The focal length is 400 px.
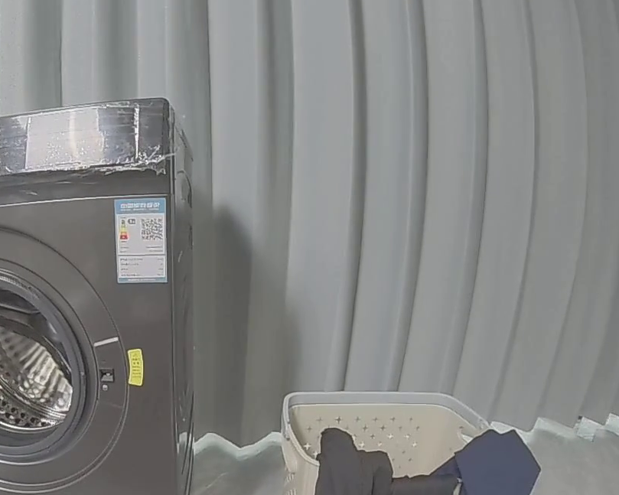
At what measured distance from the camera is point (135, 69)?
986 mm

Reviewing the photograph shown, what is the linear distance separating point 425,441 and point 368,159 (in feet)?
2.43

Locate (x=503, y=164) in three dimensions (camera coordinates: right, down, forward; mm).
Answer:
(592, -267, 1244)

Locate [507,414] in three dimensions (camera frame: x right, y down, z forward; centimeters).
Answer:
(75.5, 55.4, 136.6)

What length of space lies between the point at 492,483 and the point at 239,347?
0.72 metres

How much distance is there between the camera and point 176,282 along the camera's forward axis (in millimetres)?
518

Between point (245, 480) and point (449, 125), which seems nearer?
point (245, 480)

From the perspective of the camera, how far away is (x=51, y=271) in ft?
1.53

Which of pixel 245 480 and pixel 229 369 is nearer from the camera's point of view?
pixel 245 480

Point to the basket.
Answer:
(379, 440)

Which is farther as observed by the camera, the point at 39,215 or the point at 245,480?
the point at 245,480

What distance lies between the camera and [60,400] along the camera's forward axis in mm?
724

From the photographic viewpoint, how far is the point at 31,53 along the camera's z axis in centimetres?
86.6

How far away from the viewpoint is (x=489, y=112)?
124.1 cm

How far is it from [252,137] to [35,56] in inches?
24.33

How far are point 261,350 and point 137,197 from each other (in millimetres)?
705

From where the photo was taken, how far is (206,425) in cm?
108.4

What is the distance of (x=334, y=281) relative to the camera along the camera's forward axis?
3.638ft
